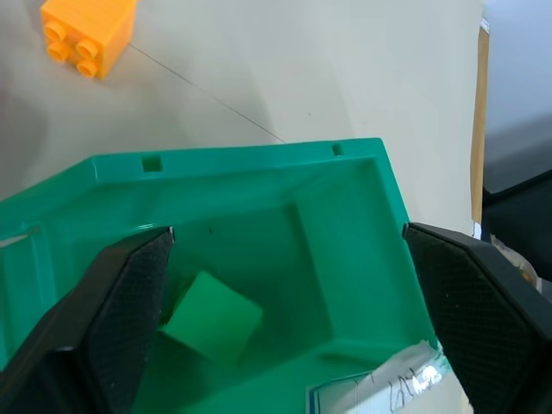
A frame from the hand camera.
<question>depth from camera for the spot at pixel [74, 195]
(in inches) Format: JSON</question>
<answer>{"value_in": 4.0}</answer>
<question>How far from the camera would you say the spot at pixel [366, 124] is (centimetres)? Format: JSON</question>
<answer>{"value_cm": 30.4}</answer>
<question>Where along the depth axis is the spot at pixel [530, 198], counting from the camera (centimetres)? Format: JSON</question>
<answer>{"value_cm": 78.6}</answer>
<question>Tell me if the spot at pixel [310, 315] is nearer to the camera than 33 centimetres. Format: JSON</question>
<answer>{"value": true}</answer>
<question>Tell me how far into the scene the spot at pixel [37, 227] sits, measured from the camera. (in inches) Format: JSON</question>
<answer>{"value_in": 4.3}</answer>
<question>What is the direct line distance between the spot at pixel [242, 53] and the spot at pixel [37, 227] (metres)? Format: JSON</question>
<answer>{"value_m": 0.191}</answer>
